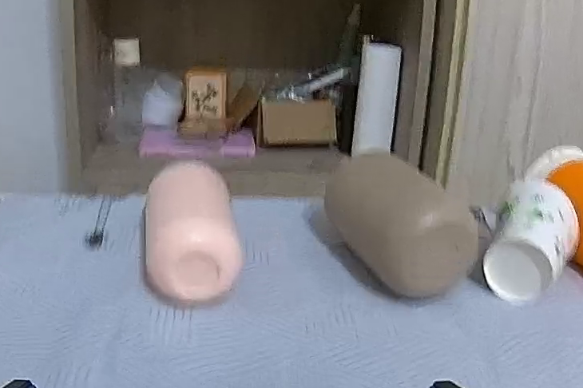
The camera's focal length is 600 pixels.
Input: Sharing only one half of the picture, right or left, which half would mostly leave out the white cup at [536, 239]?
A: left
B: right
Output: A: left
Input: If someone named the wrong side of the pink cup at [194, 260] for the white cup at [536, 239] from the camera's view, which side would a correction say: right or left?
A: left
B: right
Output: B: right
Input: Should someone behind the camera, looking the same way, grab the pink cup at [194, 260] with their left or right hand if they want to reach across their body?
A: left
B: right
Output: B: right
